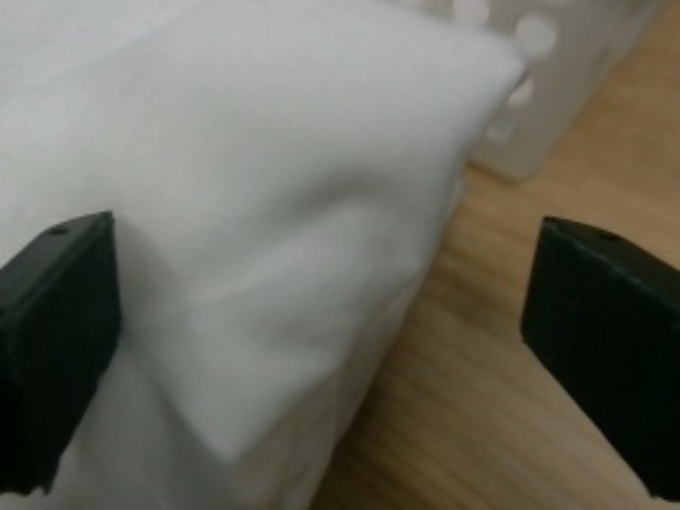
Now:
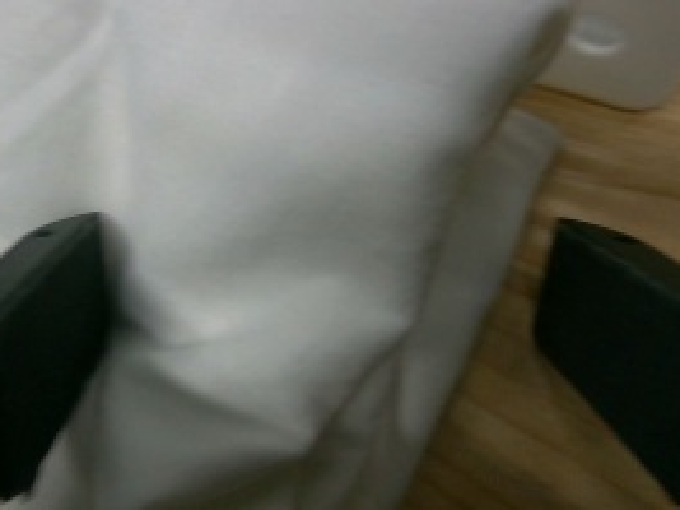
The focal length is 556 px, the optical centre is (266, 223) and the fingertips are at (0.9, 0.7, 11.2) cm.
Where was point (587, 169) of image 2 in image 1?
[475, 217]
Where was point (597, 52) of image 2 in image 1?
[494, 137]
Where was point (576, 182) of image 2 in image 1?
[468, 225]
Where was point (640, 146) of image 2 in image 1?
[512, 205]
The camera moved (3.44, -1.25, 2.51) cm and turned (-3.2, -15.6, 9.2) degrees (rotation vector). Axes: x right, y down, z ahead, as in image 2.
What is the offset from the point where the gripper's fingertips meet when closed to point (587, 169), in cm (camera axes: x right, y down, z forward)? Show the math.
In image 1: (475, 217)
Lens distortion: small
With the camera's turn undone = (475, 217) rotated by (3.2, 15.6, -9.2) degrees = (666, 130)
Parallax in x = 666 - 587 = 79 px
Pixels from centre = 666 - 266 = 400 px
Depth = (focal length × move right - pixels from centre × move ahead) / parallax = (556 × 3.44 - 400 × 2.51) / 79 = (1912.64 - 1004) / 79 = 908.64 / 79 = 11.5 cm
Right of the camera = (x - centre x) × depth / focal length = (587 - 266) × 11.5 / 556 = 6.6 cm
Down from the camera = (y - centre y) × depth / focal length = (169 - 223) × 11.5 / 556 = -1.1 cm
Offset = (right, down, depth) - fingertips = (6.6, -1.1, 11.5) - (0.9, 0.7, 11.2) = (5.7, -1.8, 0.3) cm
Is that point where the fingertips would close? no
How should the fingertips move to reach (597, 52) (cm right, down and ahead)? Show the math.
In image 1: (494, 137)
Lens distortion: small
With the camera's turn undone = (494, 137) rotated by (3.2, 15.6, -9.2) degrees = (679, 32)
Parallax in x = 679 - 597 = 82 px
Pixels from centre = 679 - 266 = 413 px
Depth = (focal length × move right - pixels from centre × move ahead) / parallax = (556 × 3.44 - 413 × 2.51) / 82 = (1912.64 - 1036.63) / 82 = 876.01 / 82 = 10.7 cm
Right of the camera = (x - centre x) × depth / focal length = (597 - 266) × 10.7 / 556 = 6.4 cm
Down from the camera = (y - centre y) × depth / focal length = (52 - 223) × 10.7 / 556 = -3.3 cm
Offset = (right, down, depth) - fingertips = (6.4, -3.3, 10.7) - (0.9, 0.7, 11.2) = (5.5, -4.0, -0.5) cm
Is that point where the fingertips would close? no
